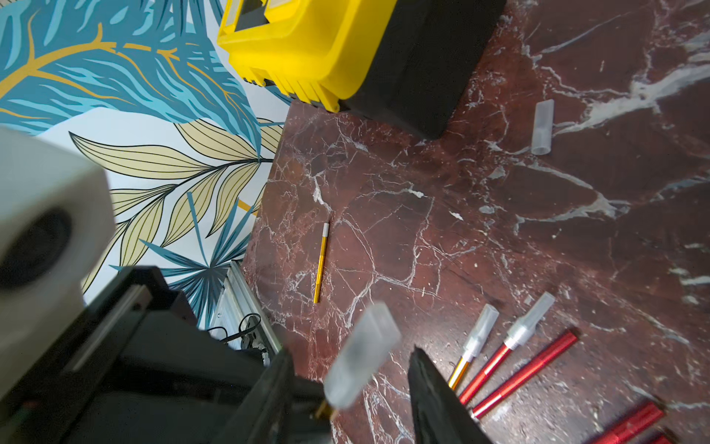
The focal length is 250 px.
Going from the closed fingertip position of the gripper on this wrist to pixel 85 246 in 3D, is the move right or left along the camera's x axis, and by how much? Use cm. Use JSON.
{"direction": "left", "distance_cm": 7.5}

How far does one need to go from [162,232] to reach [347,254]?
471 millimetres

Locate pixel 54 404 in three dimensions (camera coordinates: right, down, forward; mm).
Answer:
(-89, 53, 75)

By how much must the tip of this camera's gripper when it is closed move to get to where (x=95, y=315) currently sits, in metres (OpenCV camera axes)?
(-0.102, -0.014, 0.005)

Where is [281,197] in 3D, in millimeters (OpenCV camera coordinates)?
(-141, -41, 529)

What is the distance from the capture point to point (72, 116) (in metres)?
0.430

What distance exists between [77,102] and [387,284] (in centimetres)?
59.0

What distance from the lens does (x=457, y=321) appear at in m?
0.228

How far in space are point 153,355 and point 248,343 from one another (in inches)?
17.84

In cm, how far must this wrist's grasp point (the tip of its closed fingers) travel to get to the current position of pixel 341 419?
27.6

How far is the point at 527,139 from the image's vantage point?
0.211 metres

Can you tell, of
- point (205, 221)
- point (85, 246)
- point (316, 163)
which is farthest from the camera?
point (205, 221)

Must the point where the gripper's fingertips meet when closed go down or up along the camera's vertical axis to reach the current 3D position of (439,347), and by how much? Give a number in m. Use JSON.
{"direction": "down", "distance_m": 0.063}

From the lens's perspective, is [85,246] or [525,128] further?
[525,128]

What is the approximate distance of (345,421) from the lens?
301 millimetres

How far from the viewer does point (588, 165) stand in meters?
0.180

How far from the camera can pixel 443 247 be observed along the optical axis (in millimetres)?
249

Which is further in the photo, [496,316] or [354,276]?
[354,276]

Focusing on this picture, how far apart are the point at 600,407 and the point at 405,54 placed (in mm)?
252

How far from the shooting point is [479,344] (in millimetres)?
205

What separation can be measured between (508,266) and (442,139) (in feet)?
0.452

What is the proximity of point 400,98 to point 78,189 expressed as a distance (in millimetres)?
207

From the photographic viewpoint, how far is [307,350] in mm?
377

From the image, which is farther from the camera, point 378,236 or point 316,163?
point 316,163

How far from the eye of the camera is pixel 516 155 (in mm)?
215

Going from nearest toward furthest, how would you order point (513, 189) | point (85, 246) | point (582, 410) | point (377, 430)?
point (85, 246) < point (582, 410) < point (513, 189) < point (377, 430)

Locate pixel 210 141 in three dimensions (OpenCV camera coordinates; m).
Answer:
(-0.311, -0.163, 0.565)
